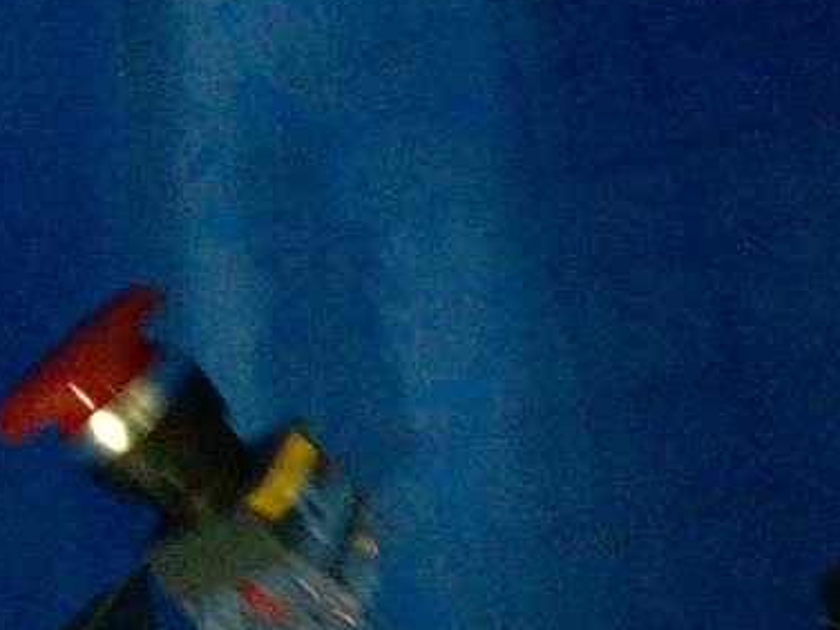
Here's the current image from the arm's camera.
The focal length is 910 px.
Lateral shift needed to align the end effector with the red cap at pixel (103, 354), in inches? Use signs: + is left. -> 2.4
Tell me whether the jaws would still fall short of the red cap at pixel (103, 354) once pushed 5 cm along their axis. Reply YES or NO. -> YES
